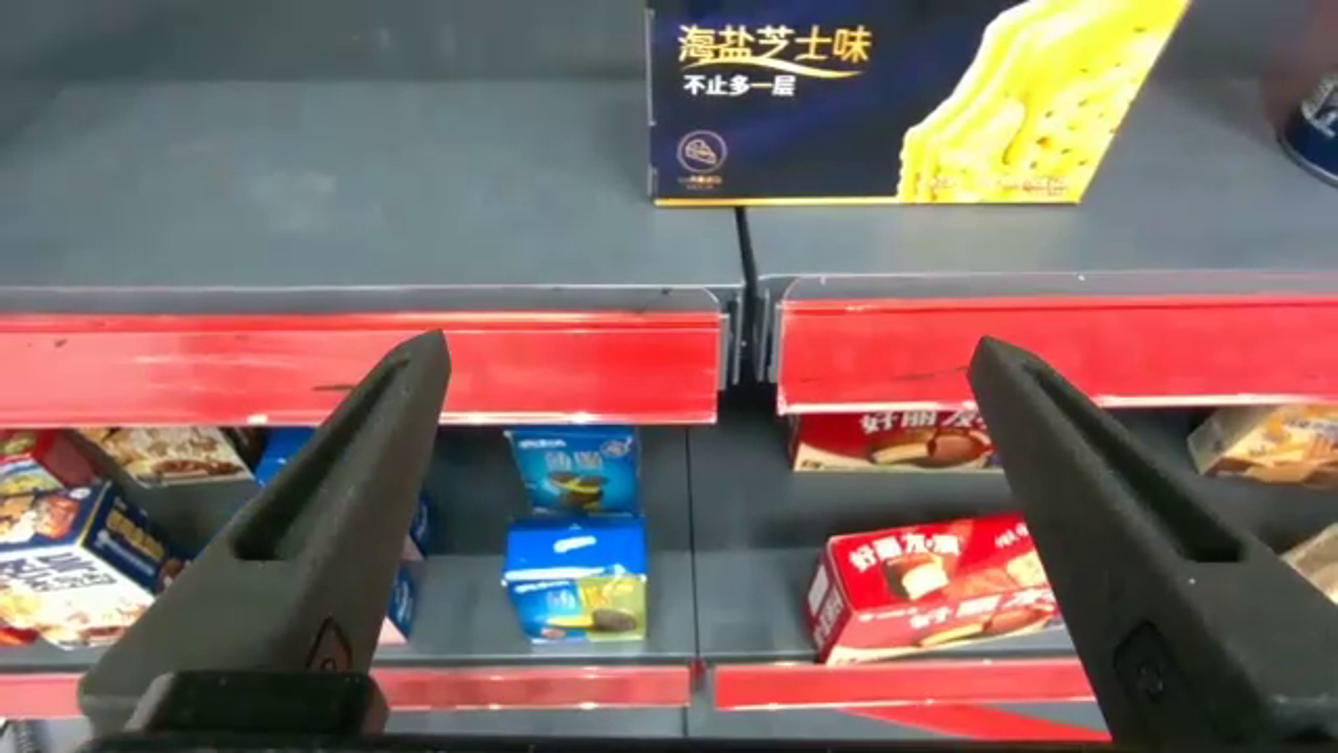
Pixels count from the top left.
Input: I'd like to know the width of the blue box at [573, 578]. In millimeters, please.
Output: 94
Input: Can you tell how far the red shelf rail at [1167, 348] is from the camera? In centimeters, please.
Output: 25
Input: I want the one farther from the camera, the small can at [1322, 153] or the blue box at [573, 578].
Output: blue box
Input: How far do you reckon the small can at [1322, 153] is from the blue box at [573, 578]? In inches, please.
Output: 17
